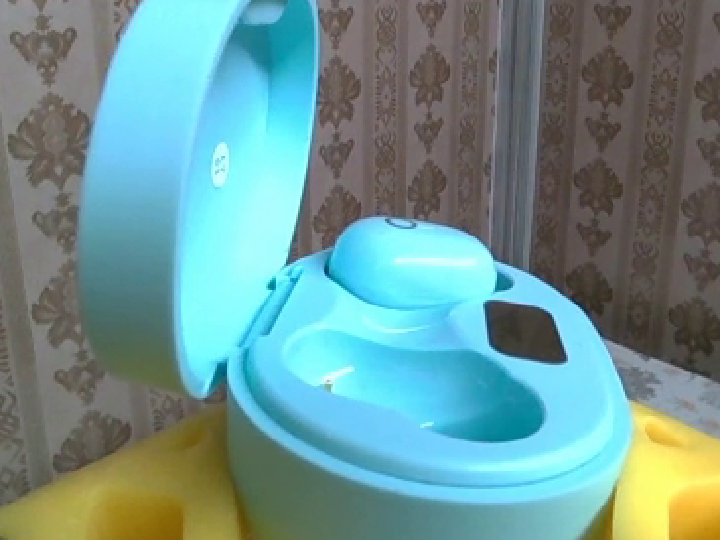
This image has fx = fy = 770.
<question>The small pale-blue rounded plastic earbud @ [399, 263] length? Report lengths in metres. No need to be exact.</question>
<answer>~0.02 m</answer>
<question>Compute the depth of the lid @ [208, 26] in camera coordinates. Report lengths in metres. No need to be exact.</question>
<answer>~0.06 m</answer>
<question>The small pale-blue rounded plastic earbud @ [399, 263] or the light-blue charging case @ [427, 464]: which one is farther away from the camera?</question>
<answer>the small pale-blue rounded plastic earbud</answer>
